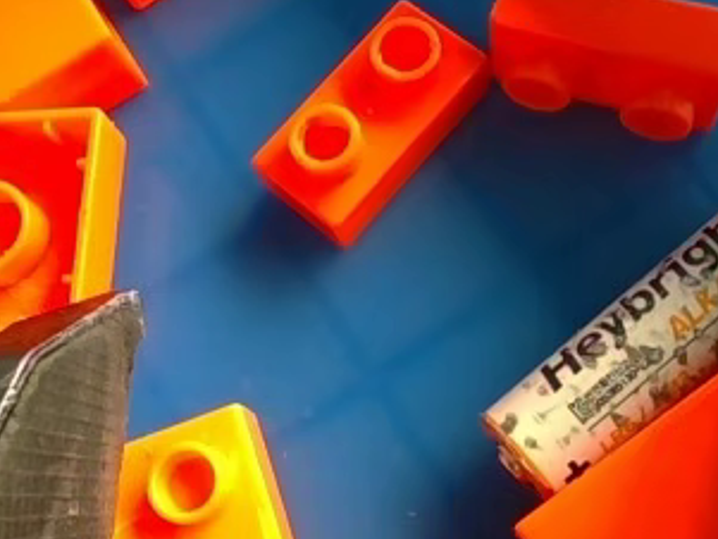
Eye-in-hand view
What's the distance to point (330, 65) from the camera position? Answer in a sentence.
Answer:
As far as I can tell, point (330, 65) is 14.1 centimeters from the camera.
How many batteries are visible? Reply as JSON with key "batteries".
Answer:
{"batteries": 1}
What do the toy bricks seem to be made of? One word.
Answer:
Plastic
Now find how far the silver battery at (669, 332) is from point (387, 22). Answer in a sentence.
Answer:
A string stretched from point (387, 22) to the silver battery at (669, 332) would measure 5.5 centimeters.
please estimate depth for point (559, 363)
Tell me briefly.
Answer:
From the lens, point (559, 363) is about 11.3 centimeters away.
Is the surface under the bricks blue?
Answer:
Yes, the surface under the bricks is blue.
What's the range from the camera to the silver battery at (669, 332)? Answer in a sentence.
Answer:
Along the camera's viewing axis, the silver battery at (669, 332) is 11.2 centimeters out.
